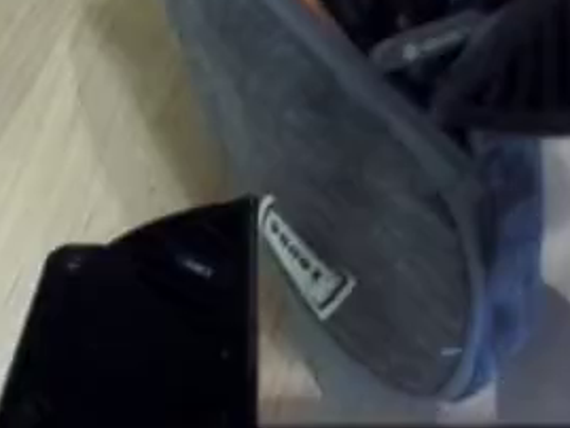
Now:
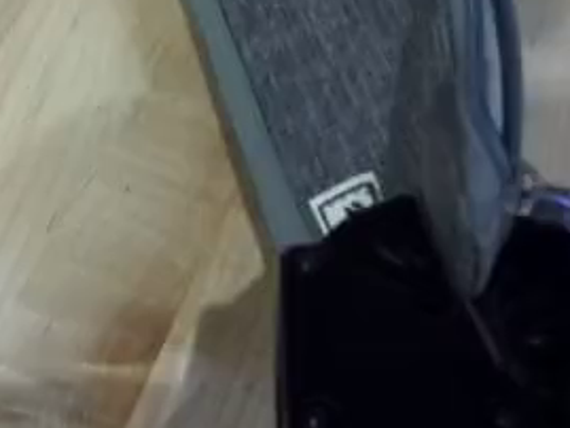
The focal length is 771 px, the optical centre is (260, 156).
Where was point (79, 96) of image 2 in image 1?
[106, 111]
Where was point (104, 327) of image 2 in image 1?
hidden
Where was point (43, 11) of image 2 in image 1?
[73, 41]
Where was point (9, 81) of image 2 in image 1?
[47, 103]
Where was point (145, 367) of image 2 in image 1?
hidden
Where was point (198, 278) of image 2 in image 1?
hidden
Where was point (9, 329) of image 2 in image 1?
hidden
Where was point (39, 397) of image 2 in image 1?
hidden
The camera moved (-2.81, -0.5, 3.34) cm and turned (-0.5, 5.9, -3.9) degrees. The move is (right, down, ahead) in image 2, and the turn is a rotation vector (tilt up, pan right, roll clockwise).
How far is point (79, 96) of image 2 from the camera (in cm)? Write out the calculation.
Same point in image 1: (106, 111)
Lens distortion: small
With the camera's turn undone = (106, 111) rotated by (0.5, -5.9, 3.9) degrees = (25, 90)
Parallax in x = 25 - 79 = -54 px
Pixels from centre = 25 - 260 = -235 px
Depth = (focal length * move right - pixels from centre * move ahead) / parallax = (771 * (-2.81) - (-235) * 3.34) / (-54) = (-2166.51 - (-784.9)) / (-54) = -1381.61 / (-54) = 25.6 cm
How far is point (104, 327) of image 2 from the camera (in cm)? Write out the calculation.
Same point in image 1: hidden, so can't triangulate
Depth by eye: about 23.2 cm
